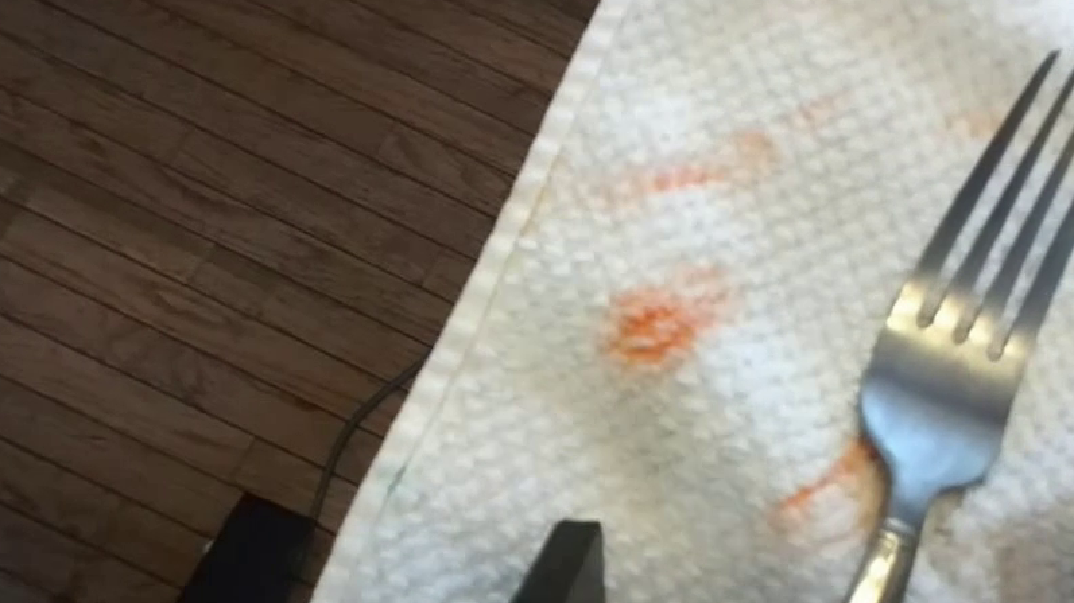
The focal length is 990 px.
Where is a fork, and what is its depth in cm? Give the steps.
Position in the image: (949, 358)
Edges: (860, 395), (997, 449)
Size in the image = √((997 - 860)² + (449 - 395)²) = 147 px
Actual size ≈ 2.6 cm
Depth = focal length · actual size / size in the image = 990 · 2.6 / 147 = 17.5 cm
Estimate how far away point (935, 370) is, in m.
0.175
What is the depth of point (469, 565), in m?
0.164
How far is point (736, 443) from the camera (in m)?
0.172
